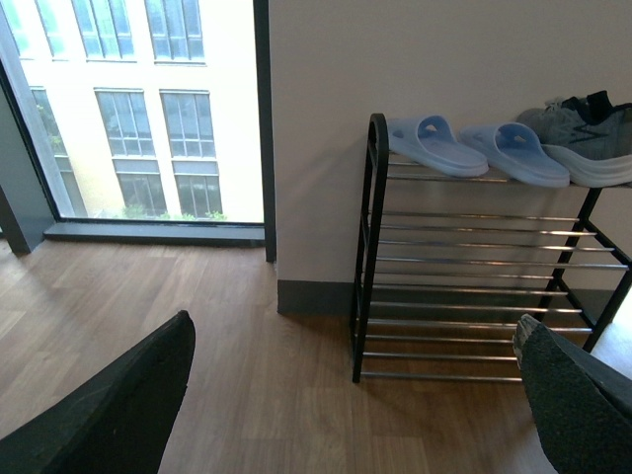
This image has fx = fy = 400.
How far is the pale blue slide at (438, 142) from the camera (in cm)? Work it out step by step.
Actual size ≈ 17.5 cm
Opposite edges: (387, 121), (487, 163)
Apparent size = √((487 - 387)² + (163 - 121)²) = 108 px
Distance from the camera = focal length × actual size / apparent size = 400 × 17.5 / 108 = 64.8 cm
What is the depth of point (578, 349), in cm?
8.3
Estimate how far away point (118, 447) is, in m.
0.07
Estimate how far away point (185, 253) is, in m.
1.26
